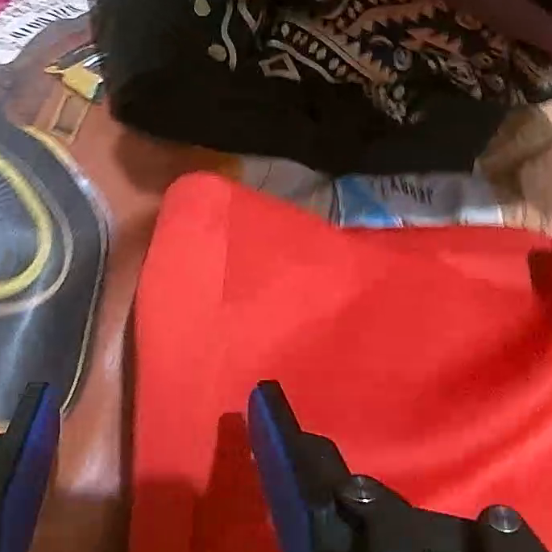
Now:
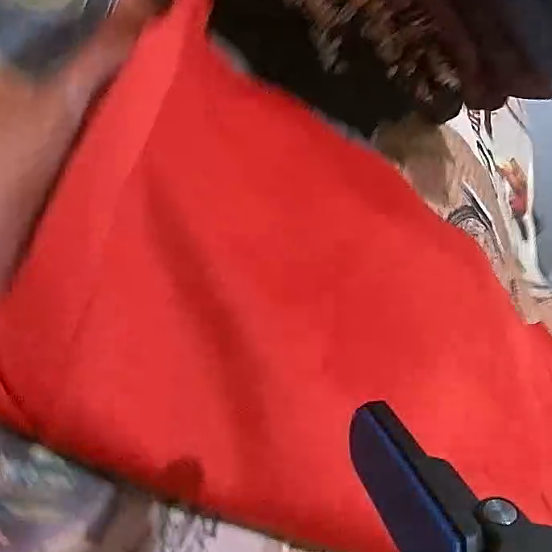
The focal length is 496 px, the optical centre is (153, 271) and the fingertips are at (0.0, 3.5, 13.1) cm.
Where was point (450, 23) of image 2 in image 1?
[524, 14]
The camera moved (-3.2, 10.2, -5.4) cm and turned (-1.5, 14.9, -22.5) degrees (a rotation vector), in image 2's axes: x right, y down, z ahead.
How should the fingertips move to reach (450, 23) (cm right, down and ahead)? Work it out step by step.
In image 1: (524, 14)
Lens distortion: too large to triangulate
Depth ~ 22.3 cm
Right of the camera ~ 17.2 cm
Down from the camera ~ -14.3 cm
Offset = (right, down, depth) - fingertips = (17.2, -14.3, 22.3) - (0.0, 3.5, 13.1) = (17.2, -17.8, 9.2) cm
Between the fingers? no
